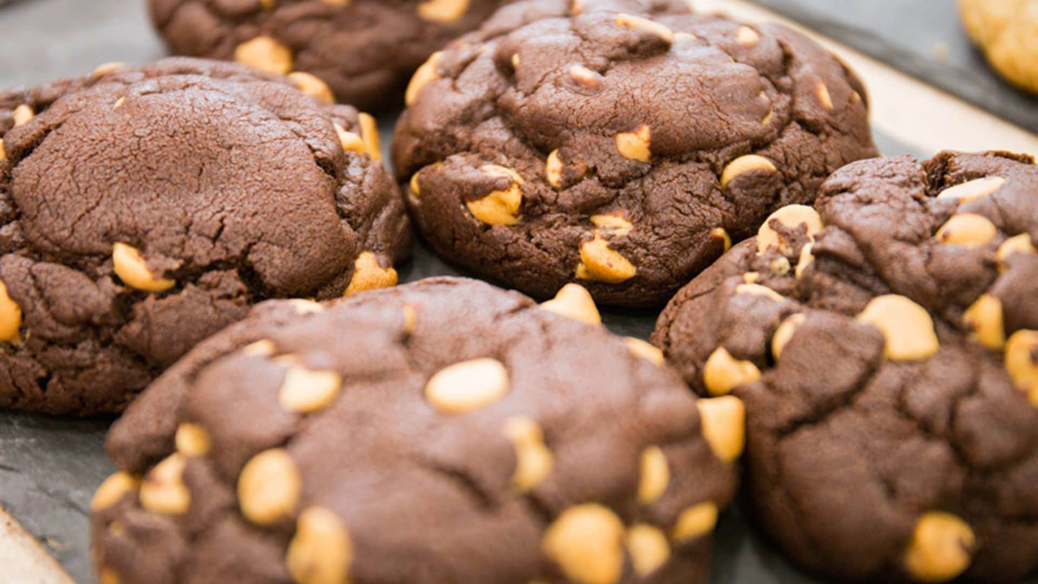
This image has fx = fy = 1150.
**Please estimate the real-world length of the peanut butter chip located at <467, 385>, taking its longest visible dimension. [cm]**
1cm

**Find the distance between the peanut butter chip located at <467, 385> and the camera. [cm]**
15cm

